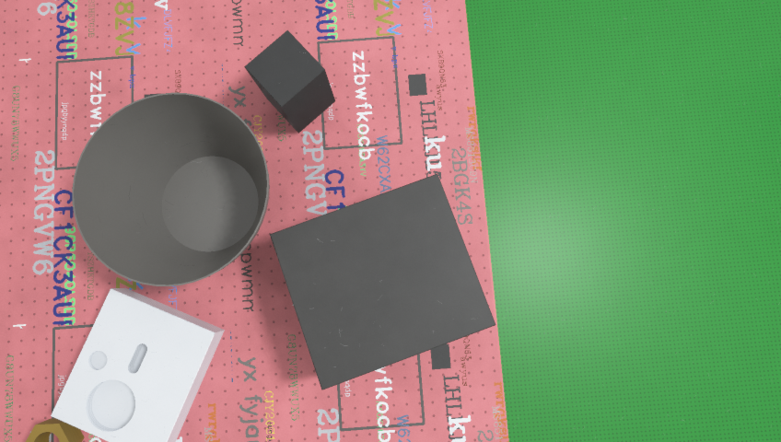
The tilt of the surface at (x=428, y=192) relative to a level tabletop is 0 deg.
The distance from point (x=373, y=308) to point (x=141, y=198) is 21.2 centimetres.
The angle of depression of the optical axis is 83 deg.
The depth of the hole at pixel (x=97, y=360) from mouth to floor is 0.4 centimetres.
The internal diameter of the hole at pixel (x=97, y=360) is 1.5 centimetres.
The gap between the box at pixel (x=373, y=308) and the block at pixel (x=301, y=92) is 8.5 centimetres.
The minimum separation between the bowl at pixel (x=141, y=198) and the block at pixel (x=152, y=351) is 3.8 centimetres.
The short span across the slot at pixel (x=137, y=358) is 0.9 centimetres.
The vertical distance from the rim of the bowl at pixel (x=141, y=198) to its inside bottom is 7.1 centimetres.
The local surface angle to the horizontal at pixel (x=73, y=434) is 90 deg.
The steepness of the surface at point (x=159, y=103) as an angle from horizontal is 77 deg.
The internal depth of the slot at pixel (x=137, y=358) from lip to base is 0.9 centimetres.
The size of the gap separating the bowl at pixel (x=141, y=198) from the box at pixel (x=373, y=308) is 0.8 centimetres.
